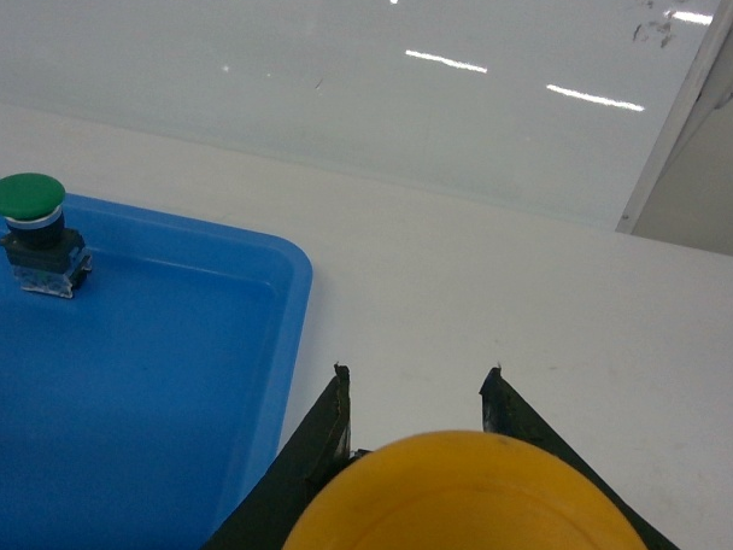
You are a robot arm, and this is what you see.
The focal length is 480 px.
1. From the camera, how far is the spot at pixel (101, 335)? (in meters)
0.305 m
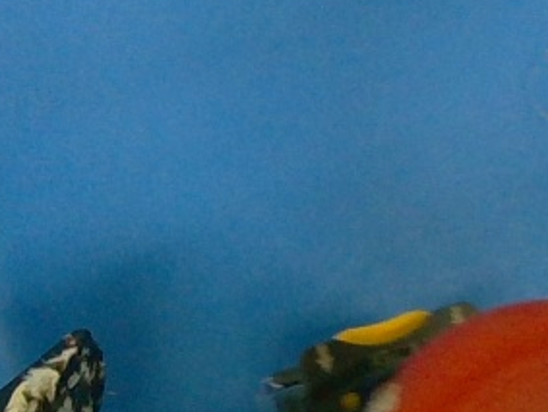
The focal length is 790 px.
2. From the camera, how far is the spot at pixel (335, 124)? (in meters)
0.143 m
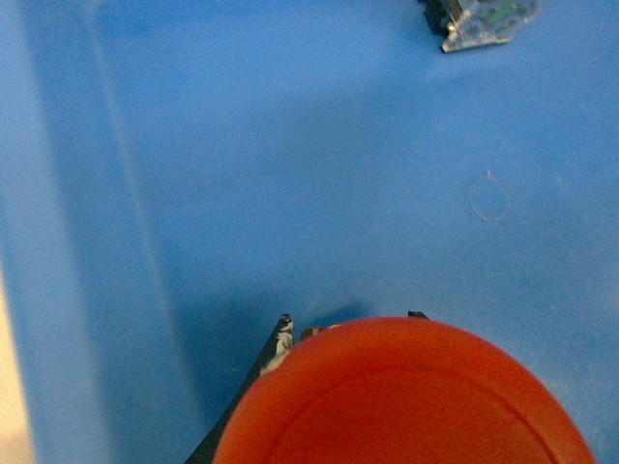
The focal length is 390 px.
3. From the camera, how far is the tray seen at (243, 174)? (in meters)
0.122 m
